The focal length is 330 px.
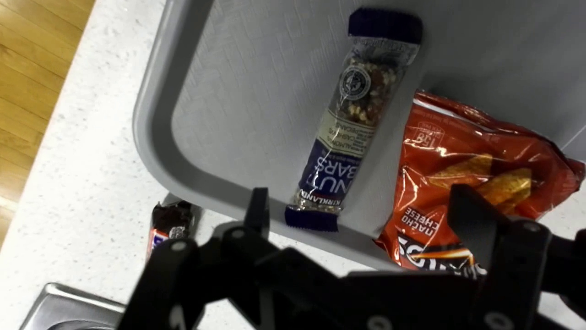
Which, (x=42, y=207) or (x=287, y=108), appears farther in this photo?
(x=42, y=207)

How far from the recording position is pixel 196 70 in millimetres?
211

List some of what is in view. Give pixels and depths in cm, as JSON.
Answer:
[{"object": "nut bar", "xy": [344, 133], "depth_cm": 21.7}, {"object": "red chip bag", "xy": [448, 141], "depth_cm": 21.6}]

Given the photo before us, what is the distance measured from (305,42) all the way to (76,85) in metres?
0.15

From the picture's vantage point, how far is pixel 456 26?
0.20m

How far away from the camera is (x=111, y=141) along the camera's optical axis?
236mm

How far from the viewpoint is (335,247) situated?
10.71 inches

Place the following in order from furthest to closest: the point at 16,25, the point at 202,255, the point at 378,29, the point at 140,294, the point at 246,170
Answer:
1. the point at 16,25
2. the point at 246,170
3. the point at 378,29
4. the point at 202,255
5. the point at 140,294

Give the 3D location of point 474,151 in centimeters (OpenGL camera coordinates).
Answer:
(11.1, 0.6, -20.8)

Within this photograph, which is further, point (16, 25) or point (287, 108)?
point (16, 25)

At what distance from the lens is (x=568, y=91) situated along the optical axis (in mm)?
227

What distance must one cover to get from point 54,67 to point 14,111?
0.782ft

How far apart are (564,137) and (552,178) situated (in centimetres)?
8.3

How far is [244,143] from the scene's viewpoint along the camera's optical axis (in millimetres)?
239

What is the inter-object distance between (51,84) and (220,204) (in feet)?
3.84

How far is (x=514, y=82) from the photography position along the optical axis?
0.22 m

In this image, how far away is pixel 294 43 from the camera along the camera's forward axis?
20.5 centimetres

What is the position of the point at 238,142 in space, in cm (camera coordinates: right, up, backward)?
(-4.1, 1.3, -23.8)
